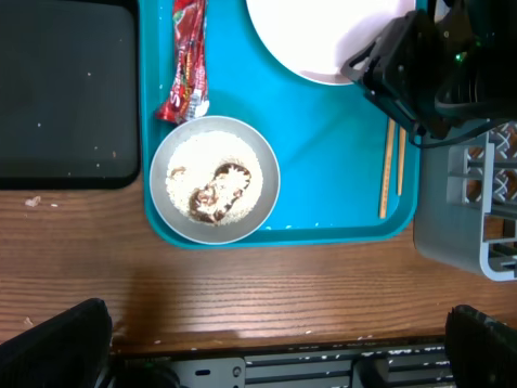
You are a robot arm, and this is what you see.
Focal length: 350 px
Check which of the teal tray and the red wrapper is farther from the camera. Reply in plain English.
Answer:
The teal tray.
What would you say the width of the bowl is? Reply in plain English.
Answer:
That'd be about 12.3 centimetres.
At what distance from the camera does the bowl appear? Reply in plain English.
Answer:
Roughly 34.0 centimetres.
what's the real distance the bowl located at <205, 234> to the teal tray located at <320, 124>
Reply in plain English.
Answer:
They're about 17.3 centimetres apart.
